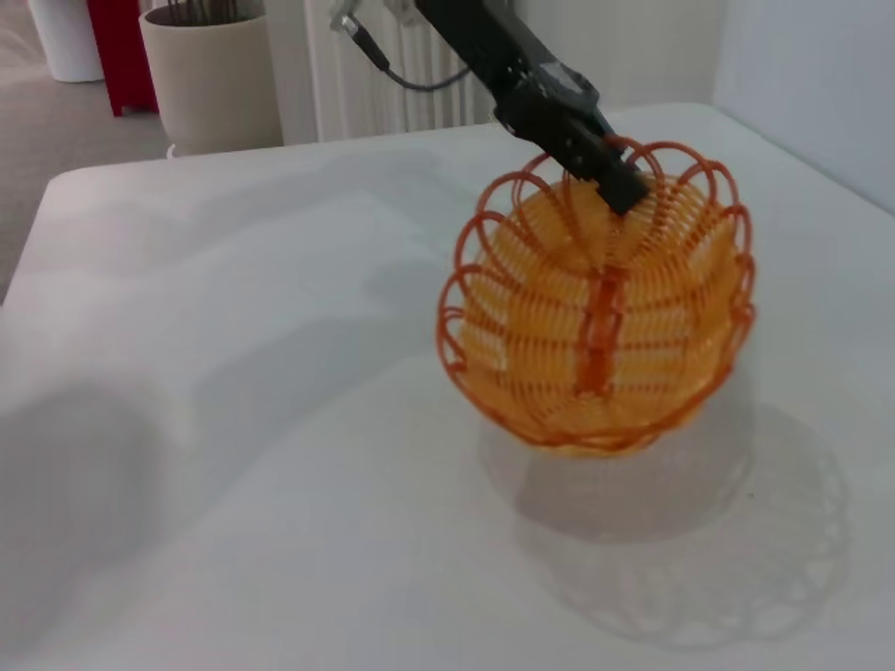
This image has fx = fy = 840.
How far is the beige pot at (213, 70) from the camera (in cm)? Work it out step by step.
True size ≈ 28.8 cm
Edge pixels: (155, 86), (271, 69)
Size in pixels = sqrt((271 - 155)^2 + (86 - 69)^2) = 117 px
Distance from the camera = focal length * true size / size in pixels = 840 * 28.8 / 117 = 206.8 cm
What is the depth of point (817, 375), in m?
0.438
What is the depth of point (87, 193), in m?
0.676
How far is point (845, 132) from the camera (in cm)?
63.9
